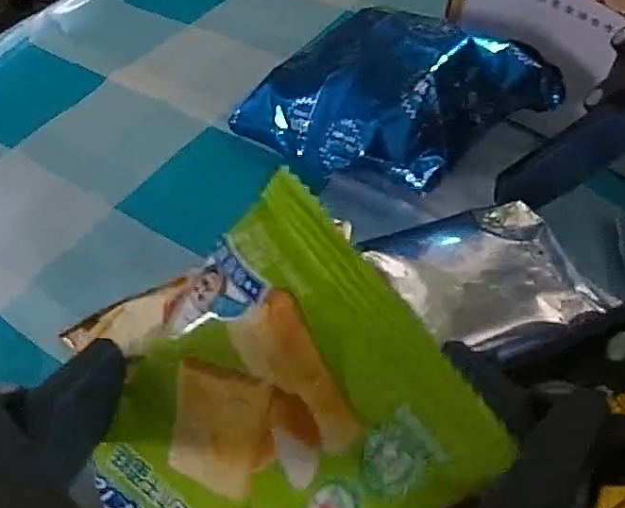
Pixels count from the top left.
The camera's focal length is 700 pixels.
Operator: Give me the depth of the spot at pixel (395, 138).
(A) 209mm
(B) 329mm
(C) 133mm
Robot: A
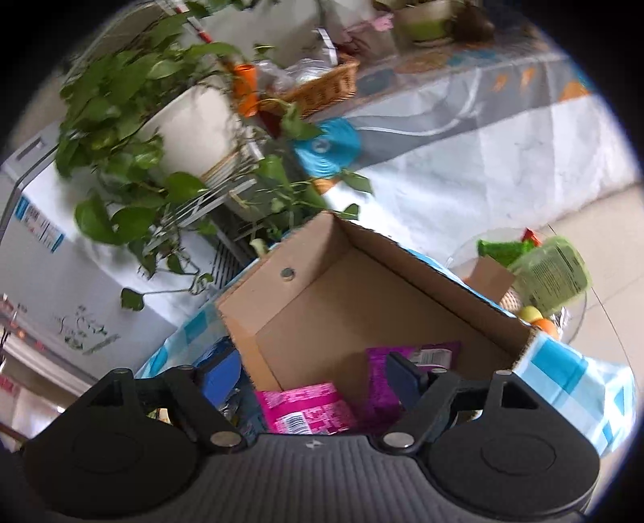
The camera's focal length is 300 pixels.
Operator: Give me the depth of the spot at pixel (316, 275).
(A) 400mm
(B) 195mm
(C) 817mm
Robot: A
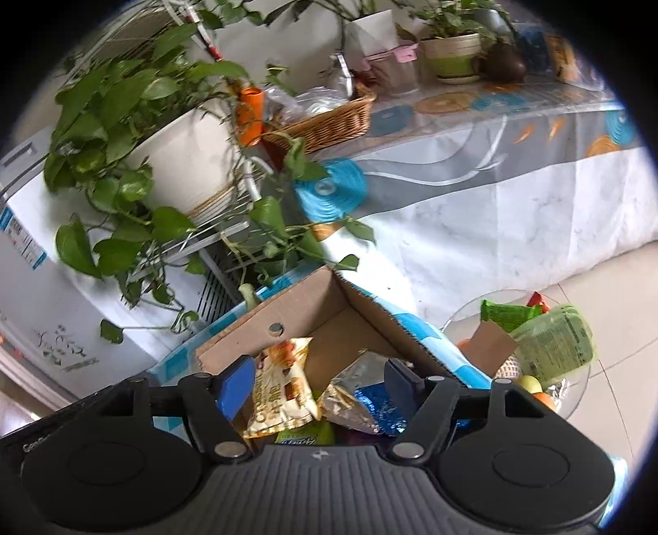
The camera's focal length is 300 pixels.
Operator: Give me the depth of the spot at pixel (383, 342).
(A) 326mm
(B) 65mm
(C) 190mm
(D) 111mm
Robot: A
